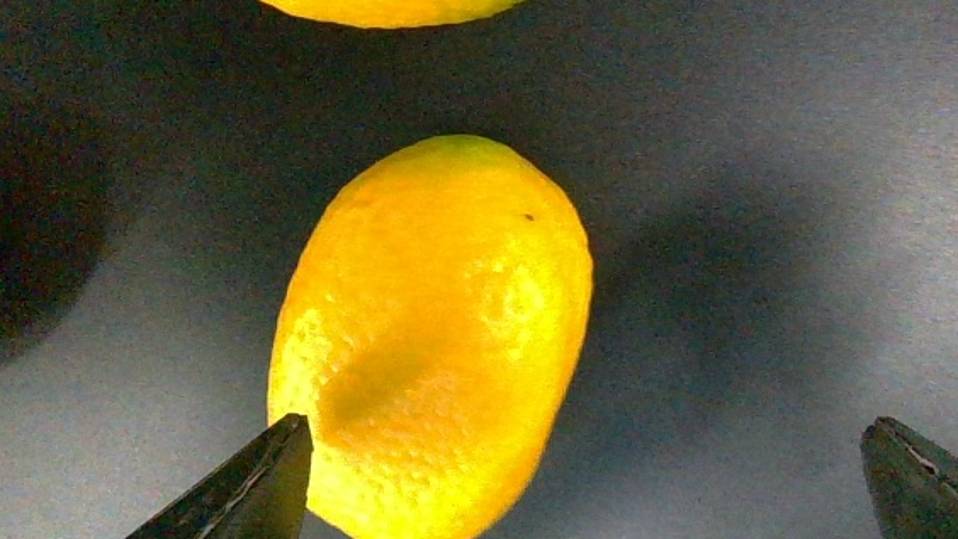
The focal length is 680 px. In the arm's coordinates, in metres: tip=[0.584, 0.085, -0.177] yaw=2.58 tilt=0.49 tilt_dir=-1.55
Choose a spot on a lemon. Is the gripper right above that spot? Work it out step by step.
Lemon: pixel (433, 342)
Where the gripper would land: (630, 362)
Offset right in the image ≈ -0.025 m
Offset up in the image ≈ 0.013 m
Image right, in the arm's axes = (cos(yaw), sin(yaw)) = (cos(2.58), sin(2.58)) = (-0.846, 0.533)
Image up, in the arm's axes = (-sin(yaw), cos(yaw)) = (-0.533, -0.846)
Move = offset right * image right + offset up * image up = -0.025 * (-0.846, 0.533) + 0.013 * (-0.533, -0.846) = (0.014, -0.024) m
New position = tip + move = (0.584, 0.085) + (0.014, -0.024) = (0.598, 0.061) m
Length of the move = sqrt(0.014^2 + (-0.024)^2) = 0.028 m
Lined up (within 0.02 m)? 0.028 >= 0.02, so no
